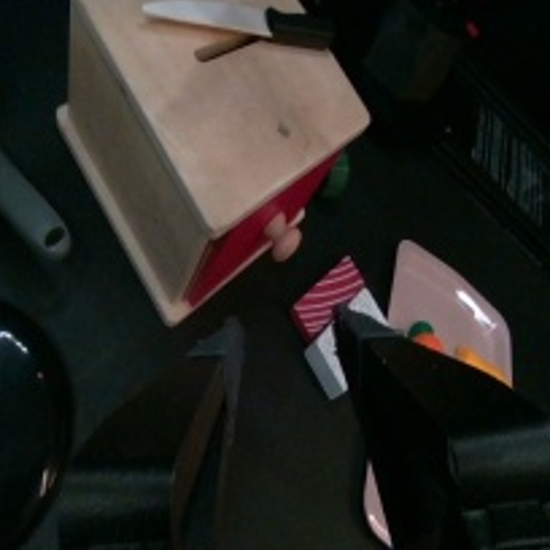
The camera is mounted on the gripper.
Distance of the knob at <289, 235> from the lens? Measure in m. Approximately 0.300 m.
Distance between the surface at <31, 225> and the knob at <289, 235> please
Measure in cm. Around 16.4 cm, point to point.
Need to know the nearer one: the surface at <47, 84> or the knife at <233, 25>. That would be the knife at <233, 25>.
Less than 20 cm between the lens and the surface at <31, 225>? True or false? false
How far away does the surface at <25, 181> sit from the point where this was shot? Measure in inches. 9.9 in, roughly.
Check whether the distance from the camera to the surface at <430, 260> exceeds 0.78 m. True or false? false
